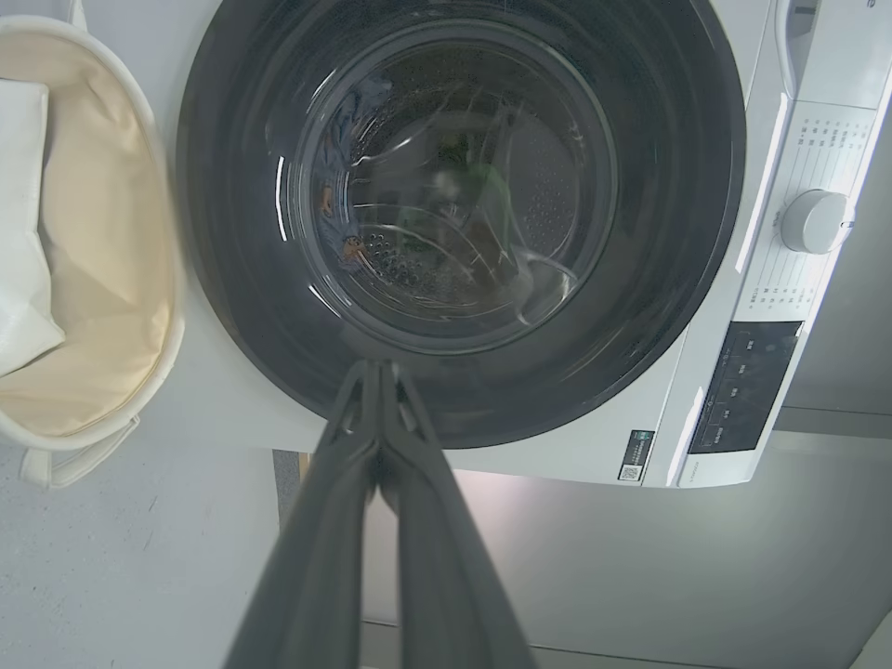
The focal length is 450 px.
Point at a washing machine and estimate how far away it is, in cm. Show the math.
Position in the image: (519, 193)
Edges: (177, 197), (839, 248)
Size in the image = √((839 - 177)² + (248 - 197)²) = 664 px
Real size ≈ 60.2 cm
Distance from the camera = focal length · real size / size in the image = 450 · 60.2 / 664 = 40.8 cm
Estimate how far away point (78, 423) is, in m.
0.352
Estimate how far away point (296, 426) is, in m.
0.532
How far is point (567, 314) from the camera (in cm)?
43.6
